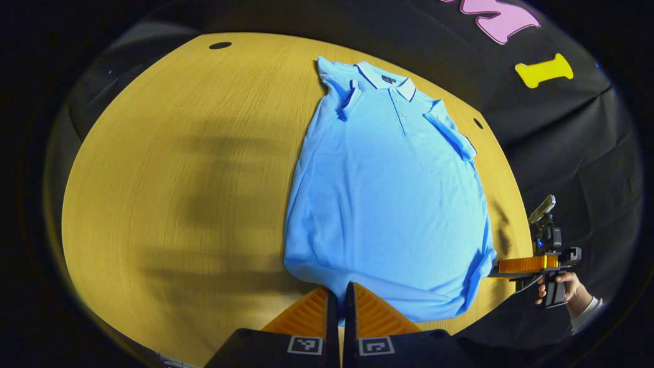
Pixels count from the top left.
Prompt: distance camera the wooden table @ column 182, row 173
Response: 17.8cm.

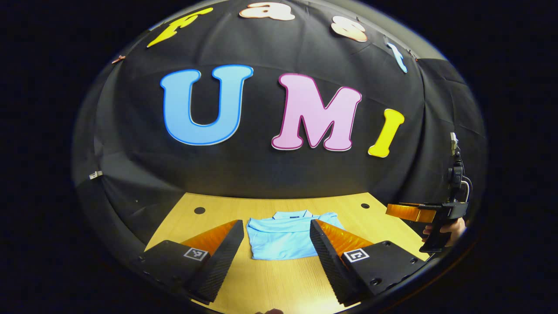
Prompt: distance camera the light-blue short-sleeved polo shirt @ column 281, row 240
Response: 42.8cm.

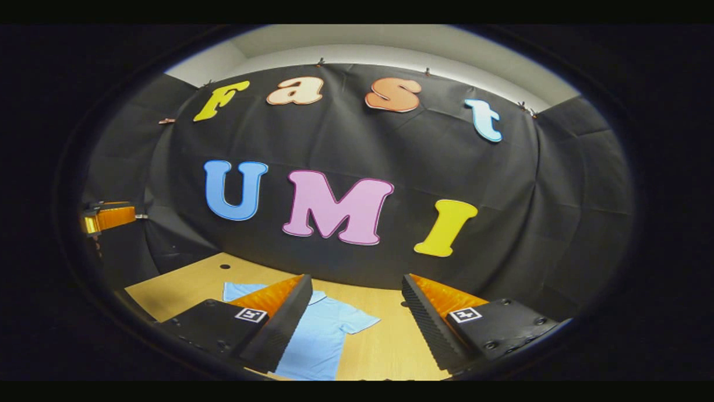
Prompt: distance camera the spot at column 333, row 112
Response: 60.3cm.

